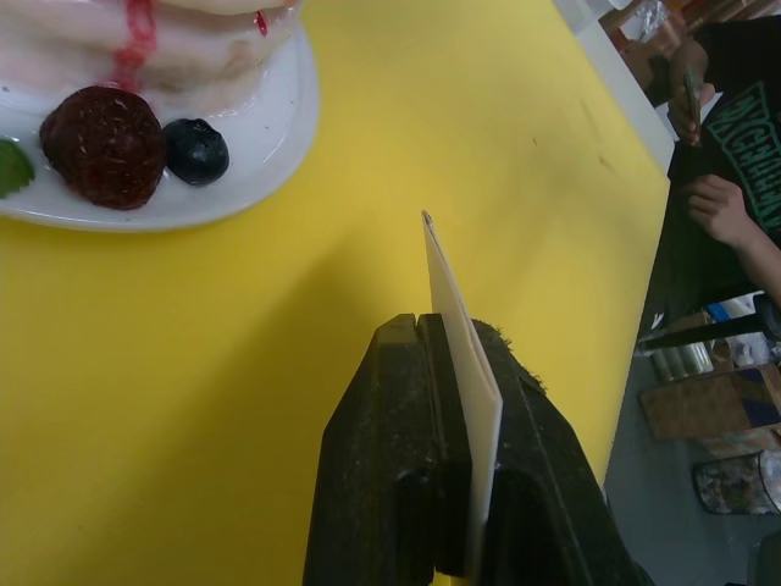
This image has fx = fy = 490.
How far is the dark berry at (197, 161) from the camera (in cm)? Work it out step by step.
Real size ≈ 1.3 cm
Edge pixels: (193, 119), (200, 185)
Apparent size = √((200 - 193)² + (185 - 119)²) = 66 px
Distance = focal length · real size / apparent size = 490 · 1.3 / 66 = 9.7 cm
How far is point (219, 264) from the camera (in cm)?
10.6
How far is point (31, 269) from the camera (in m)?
0.08
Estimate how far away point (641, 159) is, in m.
0.36
